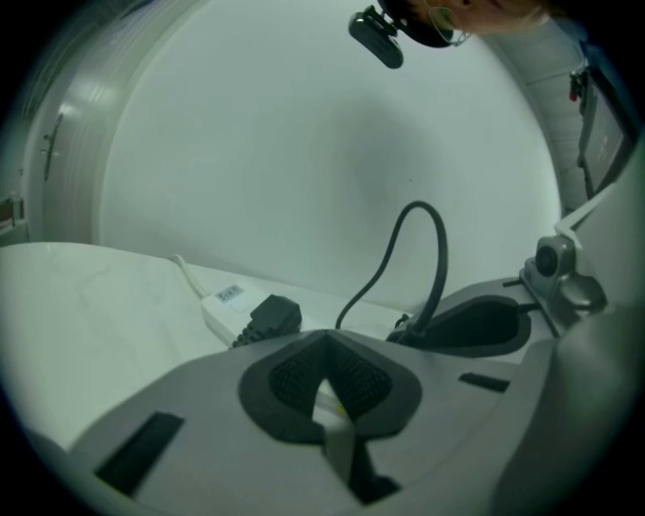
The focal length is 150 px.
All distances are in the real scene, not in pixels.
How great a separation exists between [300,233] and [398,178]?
0.187 metres

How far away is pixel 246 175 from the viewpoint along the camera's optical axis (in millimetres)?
223

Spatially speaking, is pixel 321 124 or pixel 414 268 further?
pixel 414 268

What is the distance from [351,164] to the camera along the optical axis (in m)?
0.209

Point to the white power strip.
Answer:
(224, 302)

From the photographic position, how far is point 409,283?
0.892 ft

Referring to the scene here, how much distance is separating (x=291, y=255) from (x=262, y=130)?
21.9cm

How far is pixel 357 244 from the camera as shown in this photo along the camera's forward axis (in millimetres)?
260

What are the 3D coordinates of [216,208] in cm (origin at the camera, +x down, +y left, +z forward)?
(-9.3, 20.3, 24.6)

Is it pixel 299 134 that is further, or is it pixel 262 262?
pixel 262 262

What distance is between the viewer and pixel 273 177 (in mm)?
223

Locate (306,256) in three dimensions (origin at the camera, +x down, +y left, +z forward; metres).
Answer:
(-0.001, 0.030, 0.272)

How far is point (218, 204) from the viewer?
24.3 centimetres

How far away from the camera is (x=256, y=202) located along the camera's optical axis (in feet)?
0.784

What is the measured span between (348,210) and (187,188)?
0.319 meters

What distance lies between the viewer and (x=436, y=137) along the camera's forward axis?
0.632 feet

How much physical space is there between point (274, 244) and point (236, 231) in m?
0.080
